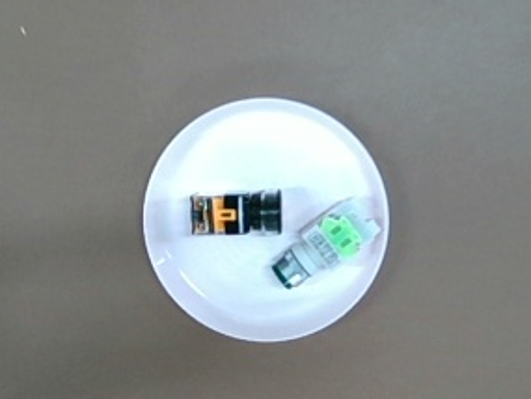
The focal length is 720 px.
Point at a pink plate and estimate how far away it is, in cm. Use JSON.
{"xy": [248, 308], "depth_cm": 56.5}
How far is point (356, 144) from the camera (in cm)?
53.9
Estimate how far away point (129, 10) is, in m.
0.538
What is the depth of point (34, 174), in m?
0.560
